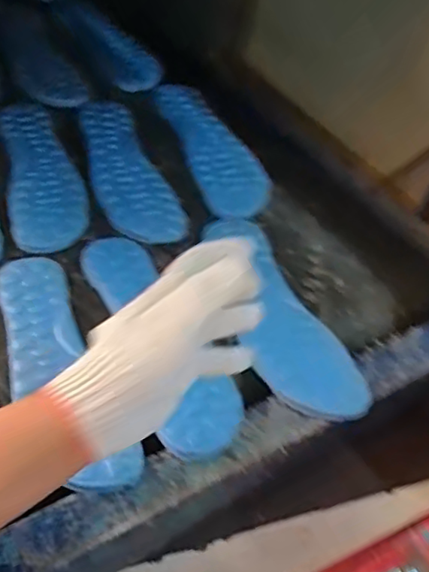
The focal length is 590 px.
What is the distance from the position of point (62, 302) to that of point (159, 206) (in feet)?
0.577

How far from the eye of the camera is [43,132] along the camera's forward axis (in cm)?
71.0

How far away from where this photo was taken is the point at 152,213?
25.81 inches

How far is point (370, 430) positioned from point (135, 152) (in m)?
0.402

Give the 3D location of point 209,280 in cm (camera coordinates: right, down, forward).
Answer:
(-0.3, -0.2, 31.8)

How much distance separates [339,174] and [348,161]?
0.053ft

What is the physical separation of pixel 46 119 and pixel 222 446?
18.42 inches

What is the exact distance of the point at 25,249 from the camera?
1.904ft

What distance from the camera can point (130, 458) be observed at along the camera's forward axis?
1.406ft

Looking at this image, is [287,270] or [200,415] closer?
[200,415]

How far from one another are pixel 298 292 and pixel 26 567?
14.75 inches

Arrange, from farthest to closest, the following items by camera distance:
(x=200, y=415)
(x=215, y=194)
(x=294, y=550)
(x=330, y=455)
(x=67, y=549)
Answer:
(x=215, y=194), (x=330, y=455), (x=294, y=550), (x=200, y=415), (x=67, y=549)

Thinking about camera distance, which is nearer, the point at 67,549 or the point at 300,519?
the point at 67,549

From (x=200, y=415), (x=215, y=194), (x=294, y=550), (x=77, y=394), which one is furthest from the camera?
(x=215, y=194)

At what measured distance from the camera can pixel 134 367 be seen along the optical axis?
29.0 centimetres

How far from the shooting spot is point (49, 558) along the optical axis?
0.370 meters

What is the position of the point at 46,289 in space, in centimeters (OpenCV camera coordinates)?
(-15.6, 0.2, 54.0)

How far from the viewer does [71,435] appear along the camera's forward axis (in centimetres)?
29.4

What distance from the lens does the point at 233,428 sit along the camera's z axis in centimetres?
47.6

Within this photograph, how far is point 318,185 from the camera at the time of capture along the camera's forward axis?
760 millimetres

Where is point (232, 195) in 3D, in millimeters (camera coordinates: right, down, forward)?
(16, -95, 695)

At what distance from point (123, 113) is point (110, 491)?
0.497 meters

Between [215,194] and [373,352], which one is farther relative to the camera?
[215,194]
